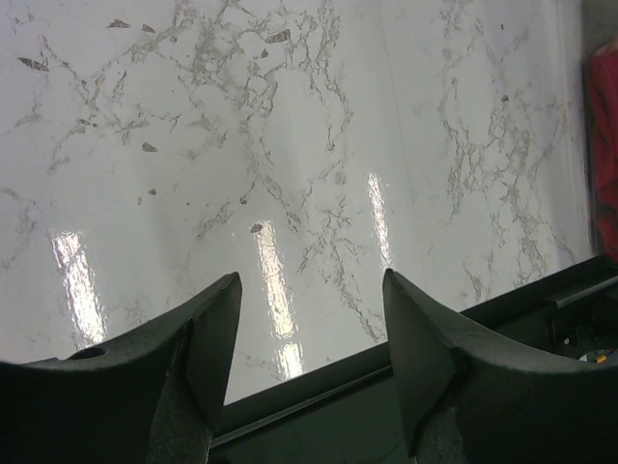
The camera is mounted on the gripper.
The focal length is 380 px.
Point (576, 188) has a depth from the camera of 505 millimetres.
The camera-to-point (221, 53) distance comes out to 308 millimetres.
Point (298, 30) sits 336 millimetres from the camera.
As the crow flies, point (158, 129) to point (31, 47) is 93 millimetres.
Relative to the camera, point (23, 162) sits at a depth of 254 millimetres.
